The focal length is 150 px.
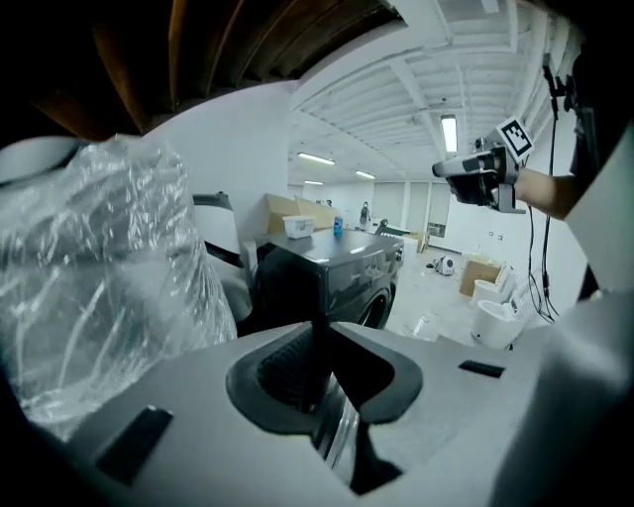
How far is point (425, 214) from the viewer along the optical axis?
15.890ft

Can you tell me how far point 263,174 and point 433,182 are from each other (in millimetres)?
6090

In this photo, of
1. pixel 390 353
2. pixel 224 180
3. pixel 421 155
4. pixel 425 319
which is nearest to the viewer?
pixel 390 353

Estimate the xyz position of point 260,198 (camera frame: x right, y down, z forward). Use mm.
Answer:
(-575, -513, 1362)

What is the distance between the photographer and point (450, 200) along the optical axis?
4.108 metres

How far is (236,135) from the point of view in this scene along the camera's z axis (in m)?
0.994

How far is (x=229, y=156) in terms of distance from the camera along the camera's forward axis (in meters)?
1.026

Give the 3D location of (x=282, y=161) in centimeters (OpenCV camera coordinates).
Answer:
(-38.5, -95.4, 143.7)

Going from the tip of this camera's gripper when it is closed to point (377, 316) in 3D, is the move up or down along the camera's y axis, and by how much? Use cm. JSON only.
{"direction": "down", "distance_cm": 32.1}

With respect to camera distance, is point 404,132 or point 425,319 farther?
point 404,132

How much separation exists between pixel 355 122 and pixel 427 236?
4283mm

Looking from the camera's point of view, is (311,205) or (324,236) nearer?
(324,236)

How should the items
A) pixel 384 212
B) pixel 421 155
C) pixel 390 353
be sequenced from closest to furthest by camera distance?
pixel 390 353, pixel 421 155, pixel 384 212

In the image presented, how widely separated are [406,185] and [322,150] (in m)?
3.751

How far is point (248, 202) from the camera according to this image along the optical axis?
4.218 feet

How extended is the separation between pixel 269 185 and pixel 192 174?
2.368ft

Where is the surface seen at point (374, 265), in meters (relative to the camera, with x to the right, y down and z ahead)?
(0.190, 0.052, 0.483)

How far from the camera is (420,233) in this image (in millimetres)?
4351

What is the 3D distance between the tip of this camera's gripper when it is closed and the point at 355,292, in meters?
0.349

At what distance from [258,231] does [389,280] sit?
4.183 feet

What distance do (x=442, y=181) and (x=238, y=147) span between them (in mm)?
6278

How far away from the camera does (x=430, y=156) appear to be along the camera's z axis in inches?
113.43

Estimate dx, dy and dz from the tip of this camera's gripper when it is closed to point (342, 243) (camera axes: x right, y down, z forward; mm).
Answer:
(86, -84, 479)

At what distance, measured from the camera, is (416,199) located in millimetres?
5025

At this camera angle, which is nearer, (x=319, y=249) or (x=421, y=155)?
(x=319, y=249)

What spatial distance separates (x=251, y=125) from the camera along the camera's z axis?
3.425 ft

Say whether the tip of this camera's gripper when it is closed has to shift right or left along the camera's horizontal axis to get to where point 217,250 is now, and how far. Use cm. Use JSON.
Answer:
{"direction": "left", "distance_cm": 56.7}
